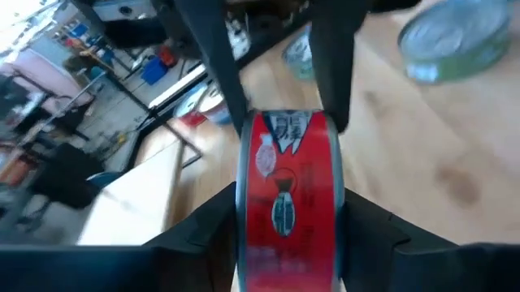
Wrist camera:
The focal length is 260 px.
<question>What is the full left/right, up/down, forward/back move of the jaws toward the green-labelled can at (453, 39)?</question>
<answer>I'd say 0.161 m right, 0.068 m up and 0.156 m forward.</answer>
<question>In a straight line, how far is the red-labelled tin at (289, 179) from the fingertips?</question>
<answer>Distance is 0.025 m.</answer>
